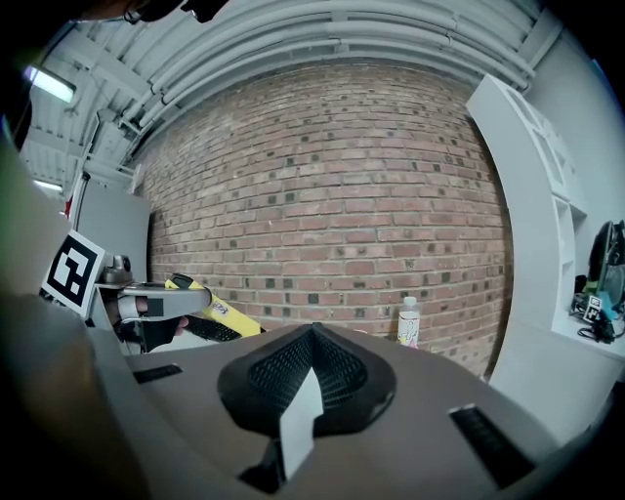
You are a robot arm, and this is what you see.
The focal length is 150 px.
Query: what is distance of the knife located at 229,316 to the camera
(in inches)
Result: Roughly 6.9 in from the viewpoint.
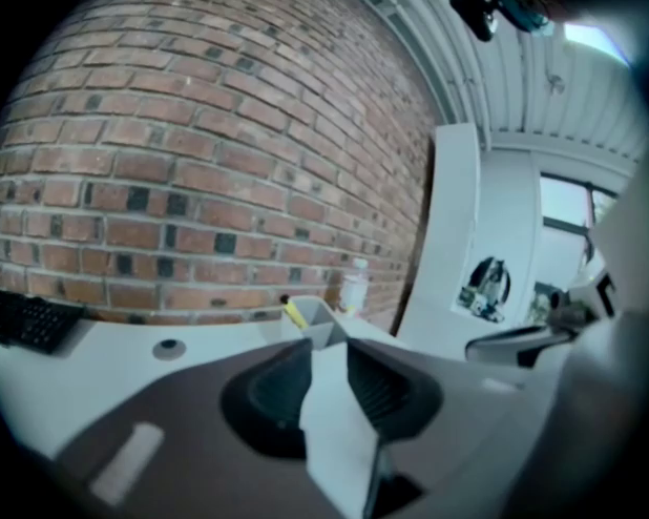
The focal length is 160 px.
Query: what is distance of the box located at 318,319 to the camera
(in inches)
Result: Roughly 12.6 in from the viewpoint.
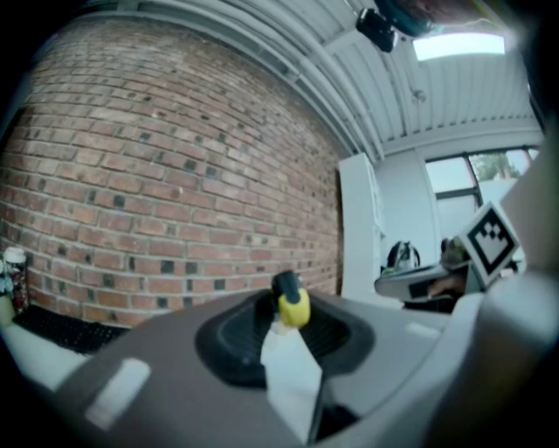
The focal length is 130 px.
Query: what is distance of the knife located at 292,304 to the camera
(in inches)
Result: Roughly 2.8 in from the viewpoint.
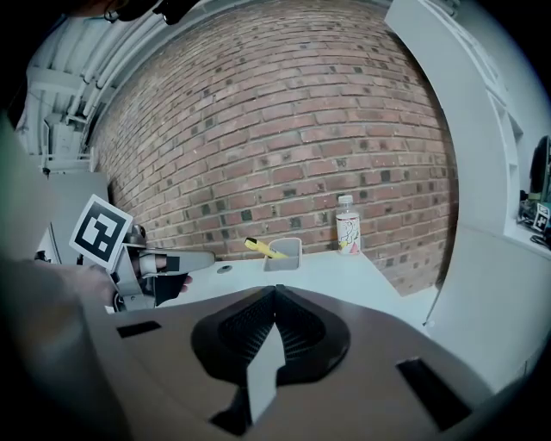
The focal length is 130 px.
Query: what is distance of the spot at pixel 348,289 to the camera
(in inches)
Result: Roughly 9.4 in from the viewpoint.
